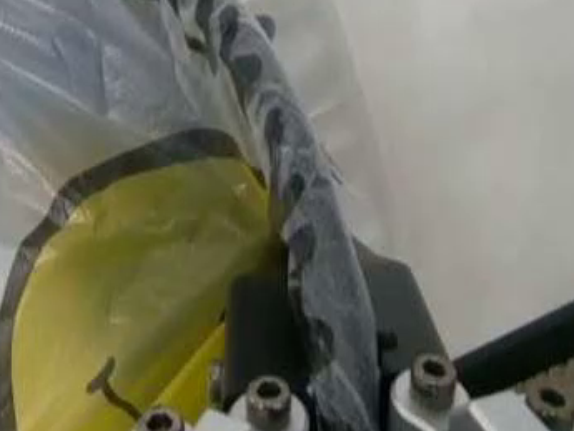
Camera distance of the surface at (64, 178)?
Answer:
About 13.0 cm.
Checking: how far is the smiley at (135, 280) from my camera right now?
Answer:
About 12.8 cm.
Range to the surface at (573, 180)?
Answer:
About 45.0 cm.
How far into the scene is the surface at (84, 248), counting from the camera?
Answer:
About 12.7 cm.
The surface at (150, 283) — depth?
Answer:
About 12.8 cm.
